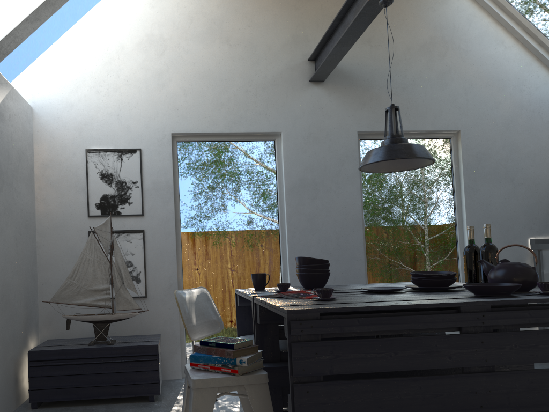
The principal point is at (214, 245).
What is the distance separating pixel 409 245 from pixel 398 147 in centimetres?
193

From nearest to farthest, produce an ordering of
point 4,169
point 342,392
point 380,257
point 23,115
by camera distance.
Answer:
point 342,392, point 4,169, point 23,115, point 380,257

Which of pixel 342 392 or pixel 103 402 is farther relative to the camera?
pixel 103 402

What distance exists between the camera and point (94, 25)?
4.07 metres

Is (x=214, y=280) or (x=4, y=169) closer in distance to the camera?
(x=4, y=169)

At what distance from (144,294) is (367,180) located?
7.46 feet

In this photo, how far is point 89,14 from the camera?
4.07 m

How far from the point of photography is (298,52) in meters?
4.22

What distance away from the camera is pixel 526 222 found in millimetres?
4344

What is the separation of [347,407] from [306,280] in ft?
4.12

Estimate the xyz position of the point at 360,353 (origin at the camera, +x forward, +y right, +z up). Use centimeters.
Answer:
(178, 54, -41)

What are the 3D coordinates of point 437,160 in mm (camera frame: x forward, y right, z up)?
(4371, 2070, 800)

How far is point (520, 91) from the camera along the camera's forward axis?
439 centimetres

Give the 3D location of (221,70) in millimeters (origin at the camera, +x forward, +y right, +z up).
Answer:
(4153, 57, 1553)

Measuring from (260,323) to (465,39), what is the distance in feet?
12.1

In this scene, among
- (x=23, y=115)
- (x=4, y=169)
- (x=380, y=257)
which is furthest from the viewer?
(x=380, y=257)

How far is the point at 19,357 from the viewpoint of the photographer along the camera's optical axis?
3411mm

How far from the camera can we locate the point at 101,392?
10.9 ft

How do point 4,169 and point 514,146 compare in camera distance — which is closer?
point 4,169

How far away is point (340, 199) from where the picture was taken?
4.20 m

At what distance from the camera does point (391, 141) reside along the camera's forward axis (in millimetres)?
2735

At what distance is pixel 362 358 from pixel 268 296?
74 centimetres

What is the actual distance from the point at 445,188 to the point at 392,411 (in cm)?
321
